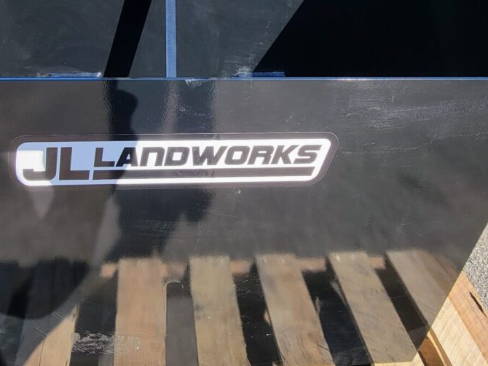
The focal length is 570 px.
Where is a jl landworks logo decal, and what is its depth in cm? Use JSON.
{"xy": [174, 161], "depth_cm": 64.1}
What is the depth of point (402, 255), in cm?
73.7
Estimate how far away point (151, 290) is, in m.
0.741
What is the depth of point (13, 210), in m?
0.643
